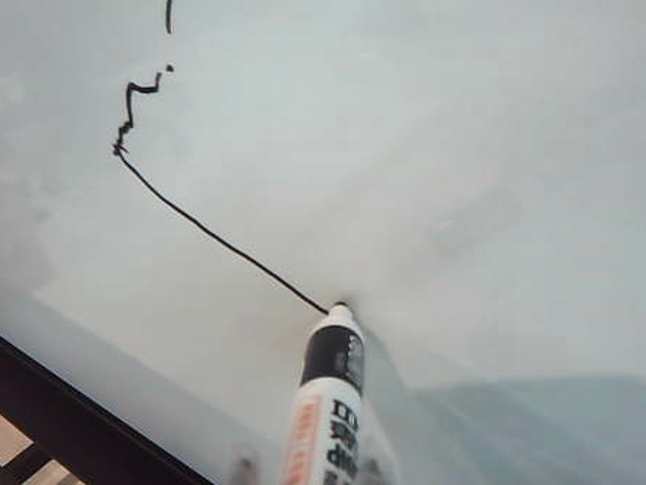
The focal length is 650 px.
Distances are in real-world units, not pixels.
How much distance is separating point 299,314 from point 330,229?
44 mm

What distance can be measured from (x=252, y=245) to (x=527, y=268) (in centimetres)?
9.6

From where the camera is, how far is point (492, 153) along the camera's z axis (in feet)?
0.45

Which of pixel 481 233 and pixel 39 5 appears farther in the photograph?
pixel 39 5

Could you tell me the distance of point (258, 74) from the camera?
0.558 feet

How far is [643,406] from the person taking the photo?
148 millimetres

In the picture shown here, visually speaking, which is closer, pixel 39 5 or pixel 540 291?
pixel 540 291

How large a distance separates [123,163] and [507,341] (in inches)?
5.88

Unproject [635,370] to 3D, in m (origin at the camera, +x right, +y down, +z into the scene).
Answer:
(0.070, 0.029, 0.144)

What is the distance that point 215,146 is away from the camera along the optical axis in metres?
0.20

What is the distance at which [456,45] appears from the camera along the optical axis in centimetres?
12.9

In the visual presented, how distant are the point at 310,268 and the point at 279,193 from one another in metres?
0.03

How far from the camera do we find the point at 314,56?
0.509 feet

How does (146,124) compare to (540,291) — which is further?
(146,124)

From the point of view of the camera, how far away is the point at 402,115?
14.8cm

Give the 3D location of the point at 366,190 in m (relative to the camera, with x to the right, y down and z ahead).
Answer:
(0.011, -0.013, 0.168)

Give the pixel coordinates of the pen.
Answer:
[324,429]

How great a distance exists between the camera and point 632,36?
108 millimetres
